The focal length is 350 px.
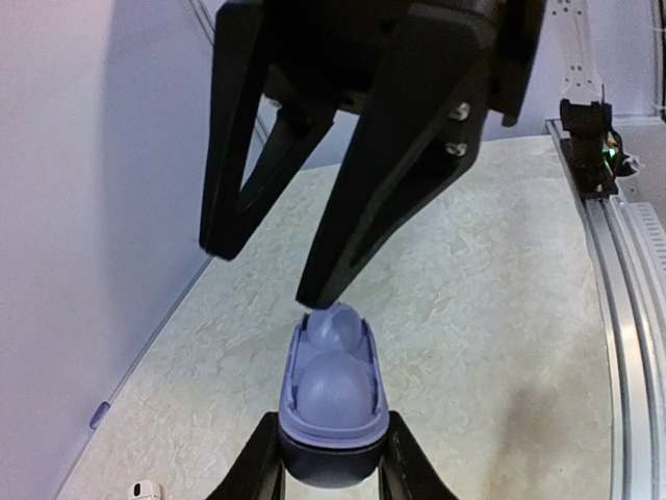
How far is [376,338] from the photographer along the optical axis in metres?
0.429

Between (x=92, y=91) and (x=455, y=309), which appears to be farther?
(x=92, y=91)

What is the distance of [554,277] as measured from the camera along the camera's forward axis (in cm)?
38.2

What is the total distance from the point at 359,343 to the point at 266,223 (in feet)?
2.277

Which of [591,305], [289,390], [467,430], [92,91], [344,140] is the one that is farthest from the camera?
[344,140]

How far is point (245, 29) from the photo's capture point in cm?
8.6

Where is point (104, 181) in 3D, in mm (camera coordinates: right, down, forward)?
(-422, -118, 562)

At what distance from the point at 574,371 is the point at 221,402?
43.4 centimetres

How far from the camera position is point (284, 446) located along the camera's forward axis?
0.246 feet

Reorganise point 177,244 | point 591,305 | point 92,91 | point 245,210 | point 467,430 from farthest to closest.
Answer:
point 177,244 → point 92,91 → point 591,305 → point 467,430 → point 245,210

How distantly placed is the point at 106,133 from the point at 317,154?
0.550 metres

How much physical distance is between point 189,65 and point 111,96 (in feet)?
0.803

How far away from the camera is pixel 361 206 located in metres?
0.081

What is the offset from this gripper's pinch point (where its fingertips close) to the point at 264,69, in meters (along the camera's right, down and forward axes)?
(-0.019, -0.103, 0.000)

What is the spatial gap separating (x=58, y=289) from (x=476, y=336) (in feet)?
2.085

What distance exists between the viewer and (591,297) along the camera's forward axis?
337mm

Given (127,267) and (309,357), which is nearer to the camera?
(309,357)

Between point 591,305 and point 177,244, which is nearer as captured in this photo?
point 591,305

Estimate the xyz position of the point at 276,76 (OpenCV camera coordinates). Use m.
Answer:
(-0.017, -0.054, 0.103)

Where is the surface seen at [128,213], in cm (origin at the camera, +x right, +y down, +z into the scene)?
(-39.2, -6.2, 61.0)

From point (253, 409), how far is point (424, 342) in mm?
229

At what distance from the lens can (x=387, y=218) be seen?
10.6cm

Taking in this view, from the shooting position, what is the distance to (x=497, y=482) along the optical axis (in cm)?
24.2

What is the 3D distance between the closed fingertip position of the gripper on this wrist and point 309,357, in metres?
0.022

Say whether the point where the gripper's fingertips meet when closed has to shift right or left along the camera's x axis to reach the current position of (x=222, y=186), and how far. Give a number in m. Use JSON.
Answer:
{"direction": "left", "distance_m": 0.031}

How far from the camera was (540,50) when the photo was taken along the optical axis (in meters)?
0.584

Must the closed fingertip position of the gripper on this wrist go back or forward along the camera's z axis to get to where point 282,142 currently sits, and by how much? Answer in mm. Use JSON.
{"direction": "forward", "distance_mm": 34}
